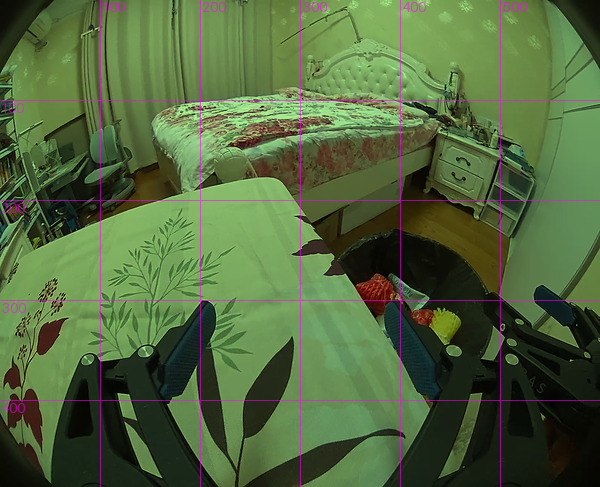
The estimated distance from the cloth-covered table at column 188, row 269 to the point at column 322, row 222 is eighty-seven centimetres.
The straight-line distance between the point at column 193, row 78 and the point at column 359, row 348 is three hundred five centimetres.
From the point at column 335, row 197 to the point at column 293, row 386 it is ninety centimetres.
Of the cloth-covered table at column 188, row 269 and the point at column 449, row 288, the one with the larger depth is the point at column 449, row 288.
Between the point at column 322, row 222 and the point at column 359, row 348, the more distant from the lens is the point at column 322, row 222.
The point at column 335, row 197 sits ninety-nine centimetres from the camera.
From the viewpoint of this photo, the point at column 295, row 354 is seventeen centimetres away.
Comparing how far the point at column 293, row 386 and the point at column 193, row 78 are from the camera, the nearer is the point at column 293, row 386.
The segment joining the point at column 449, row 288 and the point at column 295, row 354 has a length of thirty-two centimetres.
